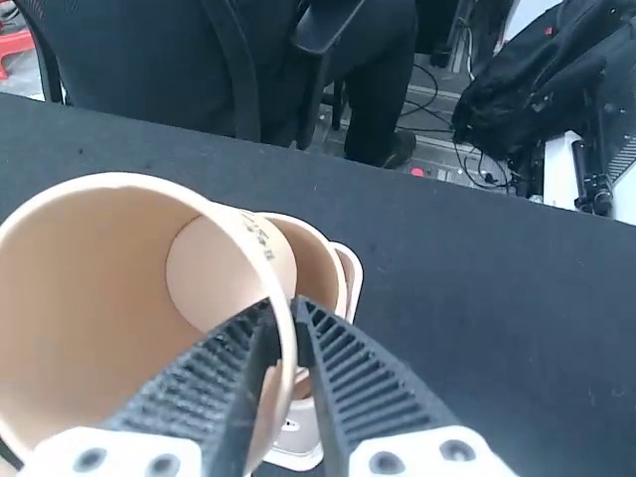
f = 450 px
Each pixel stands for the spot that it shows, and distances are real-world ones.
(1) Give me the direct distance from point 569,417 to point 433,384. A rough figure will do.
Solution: 9cm
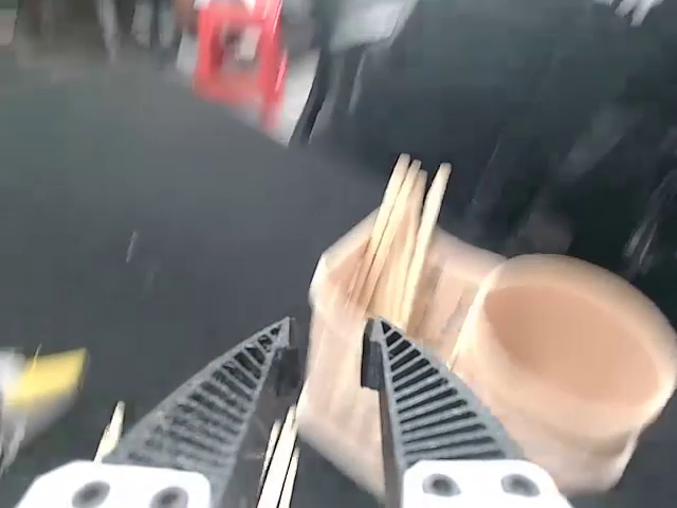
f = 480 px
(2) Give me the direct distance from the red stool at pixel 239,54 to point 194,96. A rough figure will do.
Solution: 138cm
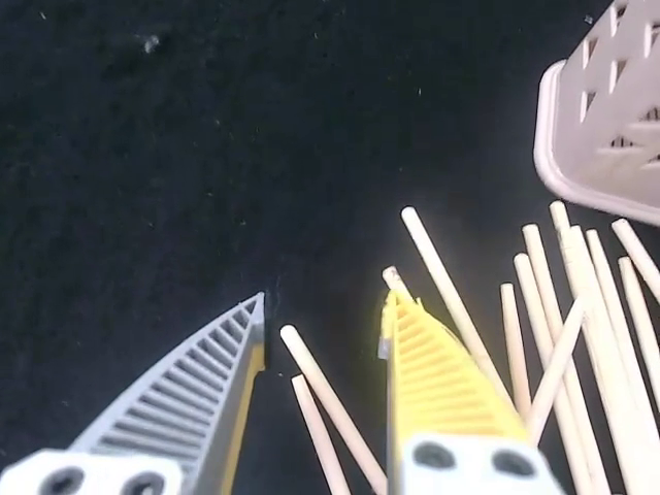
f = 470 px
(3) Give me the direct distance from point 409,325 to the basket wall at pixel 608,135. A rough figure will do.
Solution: 10cm
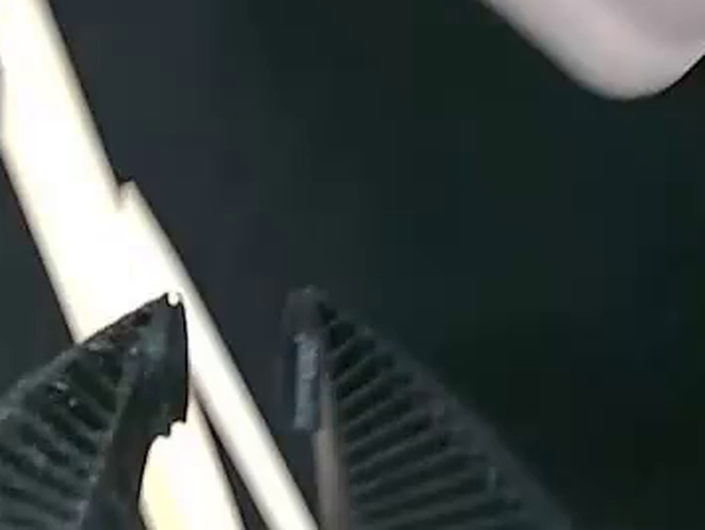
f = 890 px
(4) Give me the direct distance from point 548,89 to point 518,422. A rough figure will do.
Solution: 8cm
